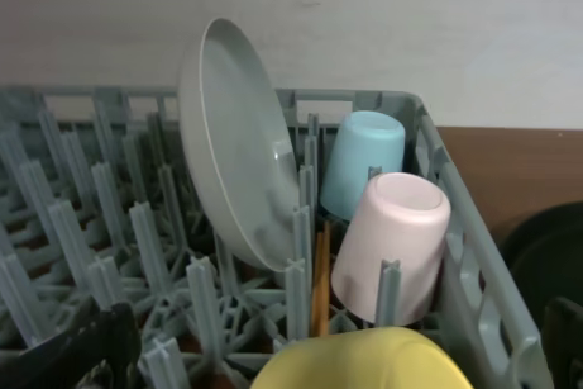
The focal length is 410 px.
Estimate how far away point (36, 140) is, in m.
0.446
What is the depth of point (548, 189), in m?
0.480
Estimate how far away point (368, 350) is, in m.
0.153
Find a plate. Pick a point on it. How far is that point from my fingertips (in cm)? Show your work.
Where the fingertips would meet: pixel (339, 324), depth ~ 9.5 cm
Plate: pixel (235, 140), depth ~ 32.8 cm
Forward = object depth - fingertip depth = 32.8 - 9.5 = 23.3 cm
Right of the fingertips ~ -8.5 cm
Down from the fingertips ~ -6.4 cm
Straight-line distance = sqrt(forward**2 + right**2 + down**2) = sqrt(23.3**2 + (-8.5)**2 + (-6.4)**2) = 25.6 cm
